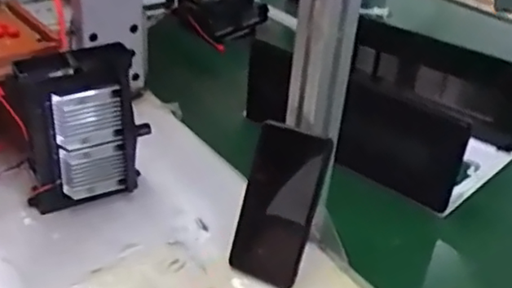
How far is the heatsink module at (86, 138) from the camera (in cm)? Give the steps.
Opposite edges: (60, 51), (93, 200)
Physical span ≈ 17.7 cm
Span in the image = √((93 - 60)² + (200 - 51)²) = 153 px
Focal length ≈ 610 px
Distance from the camera = focal length · physical span / span in the image = 610 · 17.7 / 153 = 70.6 cm
